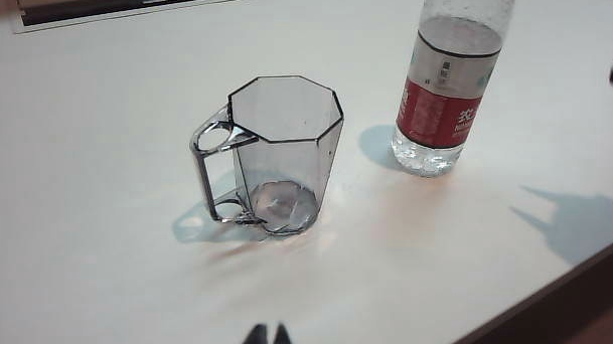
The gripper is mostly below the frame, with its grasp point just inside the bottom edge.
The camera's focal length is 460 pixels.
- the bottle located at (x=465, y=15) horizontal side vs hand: right
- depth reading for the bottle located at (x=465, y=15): 0.318 meters
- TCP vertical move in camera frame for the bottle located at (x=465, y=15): up
